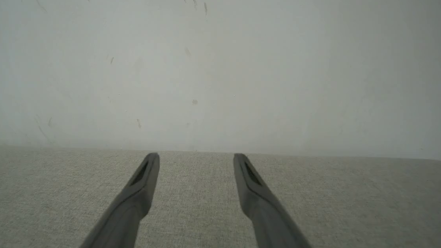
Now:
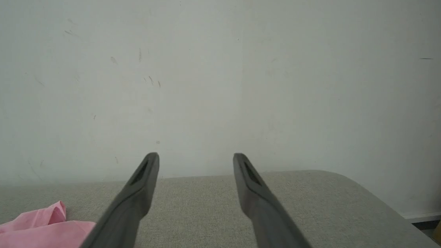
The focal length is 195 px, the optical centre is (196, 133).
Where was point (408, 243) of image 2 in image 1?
out of view
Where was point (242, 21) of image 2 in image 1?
out of view
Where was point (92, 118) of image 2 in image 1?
[109, 62]
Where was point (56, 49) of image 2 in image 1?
out of view
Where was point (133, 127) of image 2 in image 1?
[161, 79]
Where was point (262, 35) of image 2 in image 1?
out of view
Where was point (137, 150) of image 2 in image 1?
[165, 112]
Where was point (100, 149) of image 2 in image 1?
[118, 107]
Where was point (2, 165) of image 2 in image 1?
[9, 122]
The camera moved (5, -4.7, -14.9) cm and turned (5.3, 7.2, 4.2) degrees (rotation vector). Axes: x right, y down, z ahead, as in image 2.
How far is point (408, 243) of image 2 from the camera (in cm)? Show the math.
Match in image 1: out of view, so can't triangulate
Depth by eye ≈ 25.1 cm
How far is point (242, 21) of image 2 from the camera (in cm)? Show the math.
Match in image 1: out of view, so can't triangulate
Depth by eye ≈ 41.4 cm
